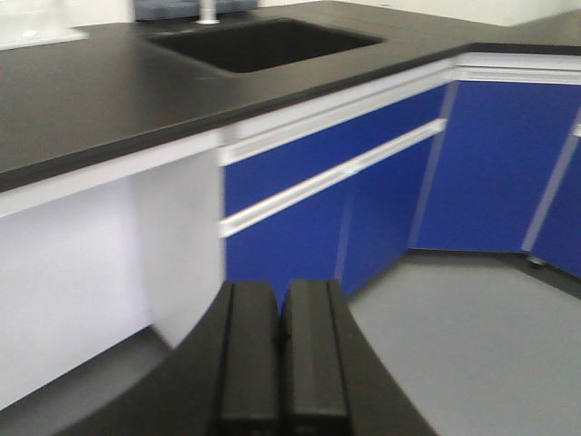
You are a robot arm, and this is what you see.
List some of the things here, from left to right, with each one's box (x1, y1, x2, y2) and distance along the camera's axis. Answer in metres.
- black sink: [153, 19, 382, 73]; 1.303 m
- blue cabinet: [224, 86, 445, 216]; 0.789 m
- blue cabinet: [226, 180, 351, 302]; 0.987 m
- blue cabinet: [341, 139, 432, 293]; 1.203 m
- blue cabinet: [414, 82, 581, 252]; 1.284 m
- blue cabinet: [532, 145, 581, 276]; 1.412 m

